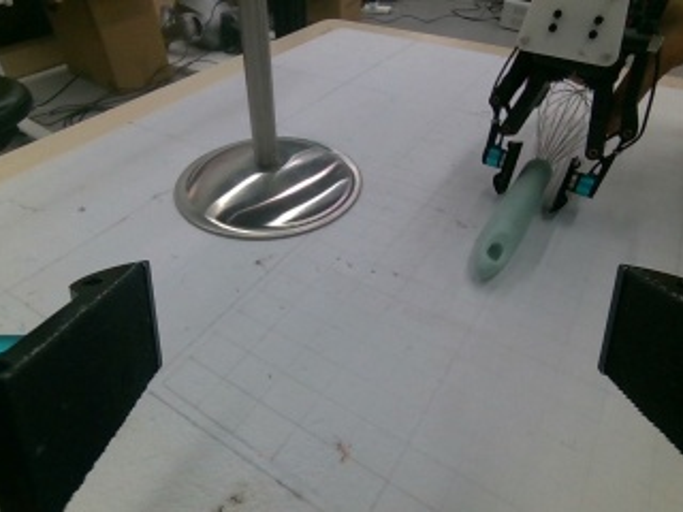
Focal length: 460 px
Does pixel [214, 444] lie beyond 0.45m of the camera? (yes/no)
=> No
delta depth pixel [579, 135] vs pixel [178, 278]? (in m)
=> Around 0.150m
Which is more close to camera, pixel [355, 342] or pixel [227, 35]?
=> Pixel [355, 342]
